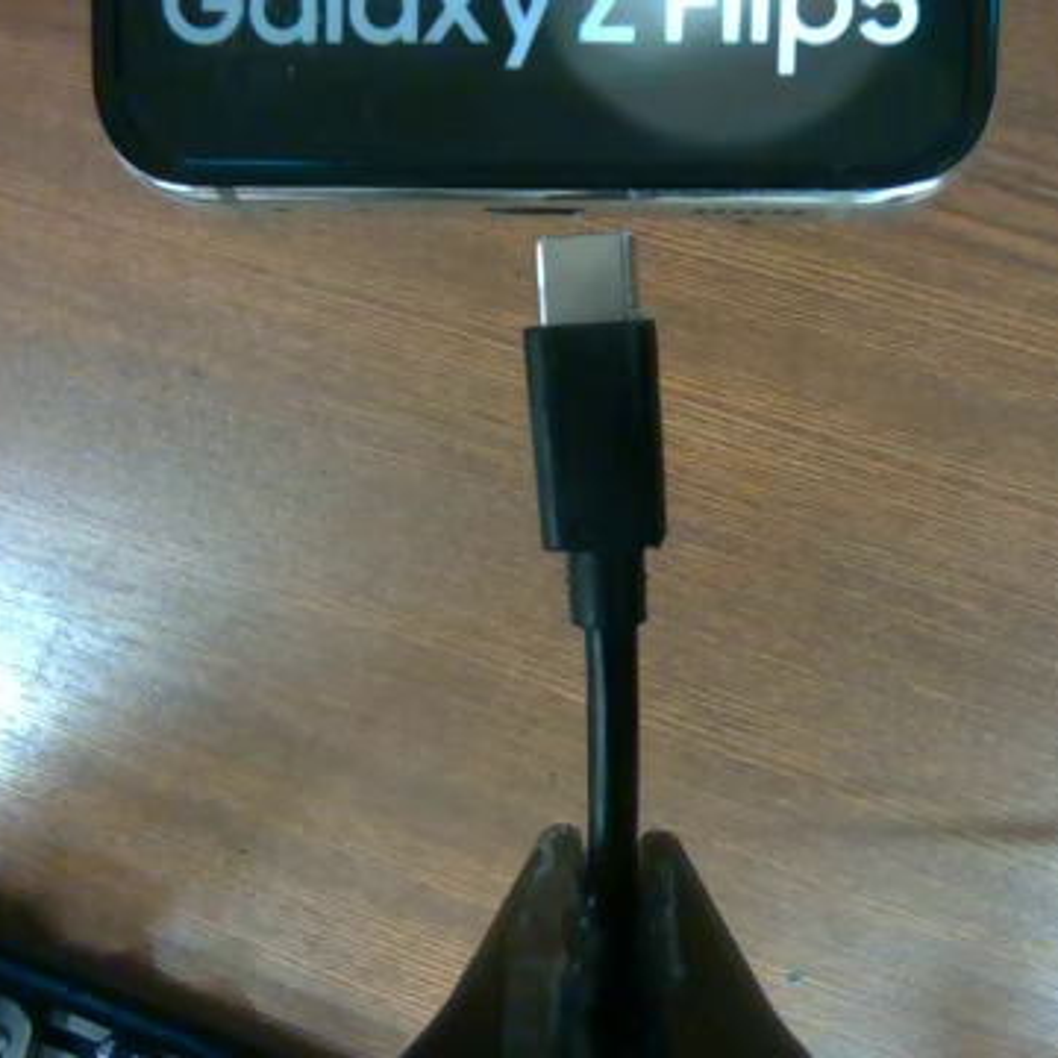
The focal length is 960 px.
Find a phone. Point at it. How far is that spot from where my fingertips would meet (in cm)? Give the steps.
Where the fingertips would meet: pixel (621, 877), depth ≈ 9.5 cm
Phone: pixel (498, 104), depth ≈ 7.4 cm
Forward = object depth - fingertip depth = 7.4 - 9.5 = -2.1 cm
Right of the fingertips ≈ -1.0 cm
Down from the fingertips ≈ -6.8 cm
Total distance = sqrt(forward^2 + right^2 + down^2) = sqrt((-2.1)^2 + (-1.0)^2 + (-6.8)^2) = 7.2 cm
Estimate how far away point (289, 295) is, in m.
0.326
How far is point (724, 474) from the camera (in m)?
0.303
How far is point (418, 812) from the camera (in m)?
0.319
